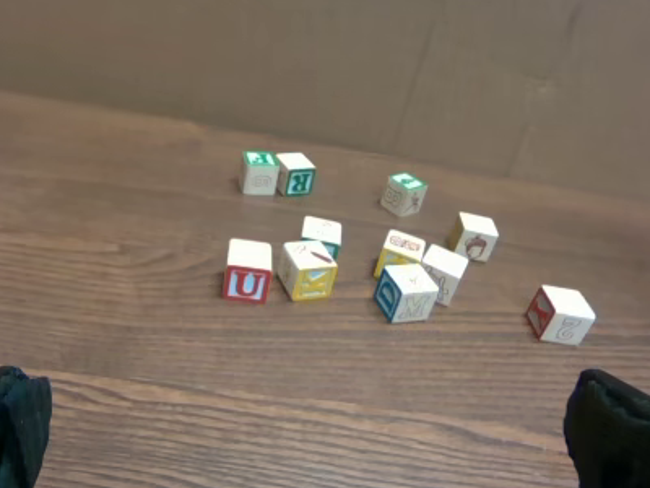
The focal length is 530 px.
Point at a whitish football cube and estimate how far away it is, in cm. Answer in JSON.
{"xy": [563, 316], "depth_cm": 37.1}
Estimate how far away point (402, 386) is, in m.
0.321
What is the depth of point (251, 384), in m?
0.302
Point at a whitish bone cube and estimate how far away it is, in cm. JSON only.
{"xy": [475, 235], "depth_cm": 44.6}
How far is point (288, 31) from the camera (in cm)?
56.7
